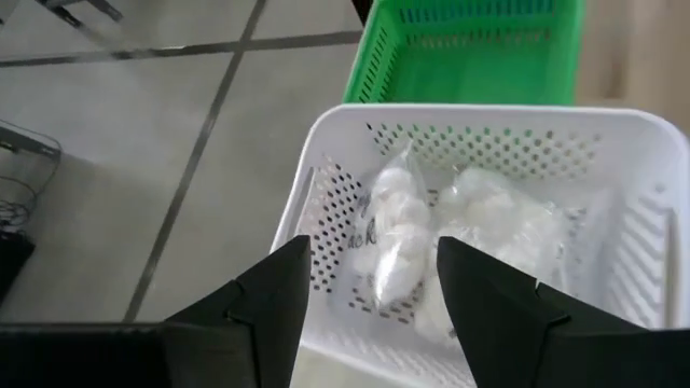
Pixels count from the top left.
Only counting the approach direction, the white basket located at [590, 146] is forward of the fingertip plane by 9.2 centimeters.
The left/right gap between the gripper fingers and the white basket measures 12.3 centimeters right.
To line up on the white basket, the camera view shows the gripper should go up.
